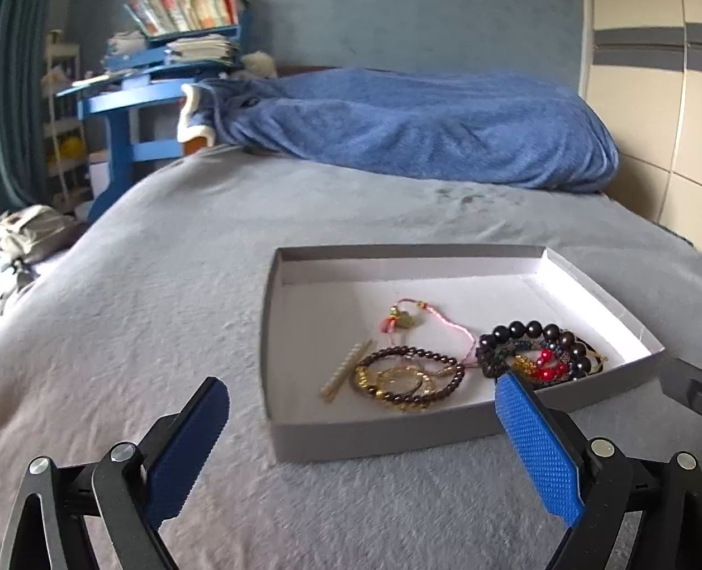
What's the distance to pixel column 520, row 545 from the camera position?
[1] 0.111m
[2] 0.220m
1
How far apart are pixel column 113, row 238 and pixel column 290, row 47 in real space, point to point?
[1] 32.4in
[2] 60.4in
2
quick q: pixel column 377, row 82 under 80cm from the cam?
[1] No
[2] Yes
1
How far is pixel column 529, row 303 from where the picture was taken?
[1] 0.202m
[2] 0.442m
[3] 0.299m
3
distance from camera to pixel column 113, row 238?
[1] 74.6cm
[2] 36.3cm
2
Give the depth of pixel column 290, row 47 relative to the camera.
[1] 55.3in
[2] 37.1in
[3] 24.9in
1
